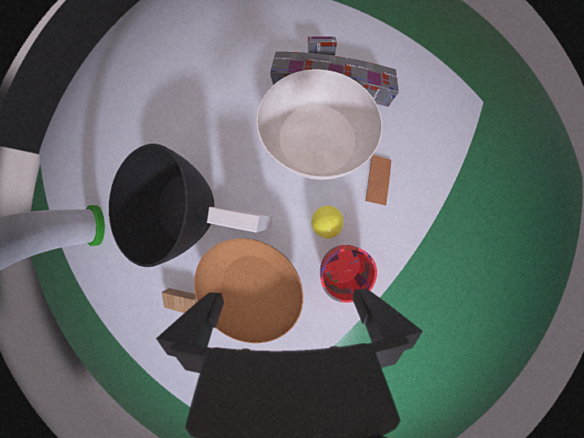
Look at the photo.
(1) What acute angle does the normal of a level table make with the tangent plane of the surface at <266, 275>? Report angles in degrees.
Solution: 90°
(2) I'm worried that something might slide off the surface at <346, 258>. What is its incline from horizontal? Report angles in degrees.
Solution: 0°
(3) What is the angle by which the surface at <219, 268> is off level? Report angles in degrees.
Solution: 37°
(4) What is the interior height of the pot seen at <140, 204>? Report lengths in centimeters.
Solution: 9.1 centimetres
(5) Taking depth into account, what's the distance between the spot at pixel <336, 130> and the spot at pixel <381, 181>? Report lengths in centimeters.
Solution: 9.2 centimetres
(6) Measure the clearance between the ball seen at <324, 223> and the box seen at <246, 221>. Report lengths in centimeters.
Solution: 5.0 centimetres
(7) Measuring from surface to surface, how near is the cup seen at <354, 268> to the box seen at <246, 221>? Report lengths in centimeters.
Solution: 7.4 centimetres
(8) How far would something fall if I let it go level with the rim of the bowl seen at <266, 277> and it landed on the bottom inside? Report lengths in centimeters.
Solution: 3.6 centimetres
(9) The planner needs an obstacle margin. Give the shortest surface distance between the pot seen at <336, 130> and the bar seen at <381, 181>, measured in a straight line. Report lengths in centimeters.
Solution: 2.3 centimetres
